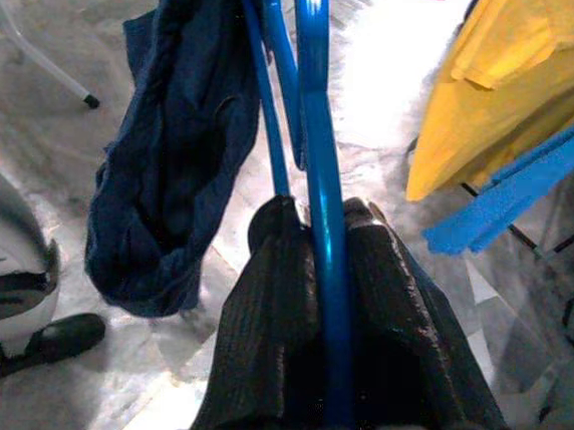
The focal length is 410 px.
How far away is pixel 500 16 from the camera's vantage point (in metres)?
0.64

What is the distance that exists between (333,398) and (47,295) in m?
0.47

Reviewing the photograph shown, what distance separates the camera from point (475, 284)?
1.12 metres

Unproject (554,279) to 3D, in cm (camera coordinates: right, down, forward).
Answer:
(82.9, 19.9, 123.9)

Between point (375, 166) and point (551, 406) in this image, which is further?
point (375, 166)

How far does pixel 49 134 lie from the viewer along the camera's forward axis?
92.9 cm

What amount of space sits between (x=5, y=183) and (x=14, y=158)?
0.63 meters

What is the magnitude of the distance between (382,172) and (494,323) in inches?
20.46

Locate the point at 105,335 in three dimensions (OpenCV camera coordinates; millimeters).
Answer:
(-332, 220, 745)

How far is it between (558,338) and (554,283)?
0.634 ft

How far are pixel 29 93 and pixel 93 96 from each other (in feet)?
0.46

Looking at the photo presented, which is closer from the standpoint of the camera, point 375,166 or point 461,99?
point 461,99

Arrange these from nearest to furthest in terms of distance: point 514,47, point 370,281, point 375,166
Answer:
point 370,281 → point 514,47 → point 375,166

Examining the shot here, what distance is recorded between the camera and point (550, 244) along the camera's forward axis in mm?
1292

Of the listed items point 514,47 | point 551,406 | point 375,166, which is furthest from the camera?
point 375,166

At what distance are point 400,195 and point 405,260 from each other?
1187 millimetres

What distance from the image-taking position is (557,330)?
1124 millimetres

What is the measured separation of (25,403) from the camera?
2.149 feet

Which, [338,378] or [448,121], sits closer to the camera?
[338,378]

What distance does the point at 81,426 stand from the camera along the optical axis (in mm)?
665

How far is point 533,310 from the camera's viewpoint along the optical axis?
114.2 cm

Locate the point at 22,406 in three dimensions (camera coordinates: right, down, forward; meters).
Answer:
(-0.421, 0.305, 0.651)

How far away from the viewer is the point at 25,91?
966 mm
